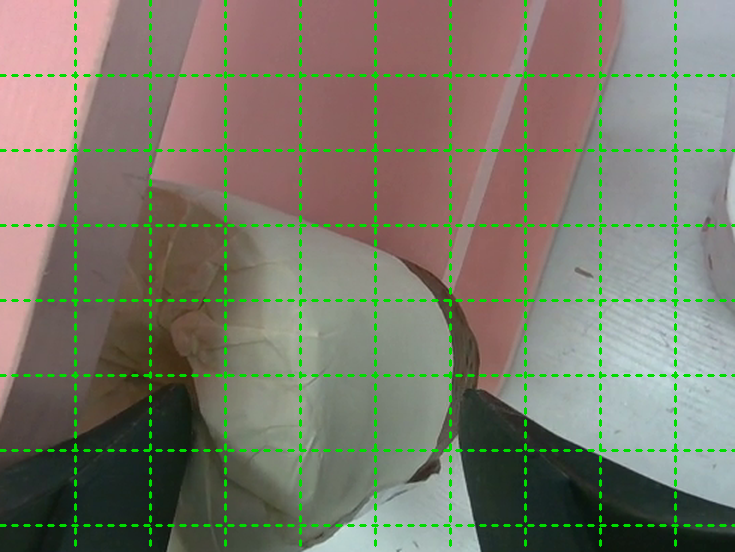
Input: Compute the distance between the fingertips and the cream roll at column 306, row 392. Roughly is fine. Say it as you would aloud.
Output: Three centimetres.
